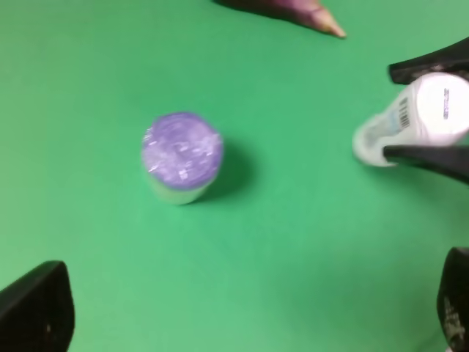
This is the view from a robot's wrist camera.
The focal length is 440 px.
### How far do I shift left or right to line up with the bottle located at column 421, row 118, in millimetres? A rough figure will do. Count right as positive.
117

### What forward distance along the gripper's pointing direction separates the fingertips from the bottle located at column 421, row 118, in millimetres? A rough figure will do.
182

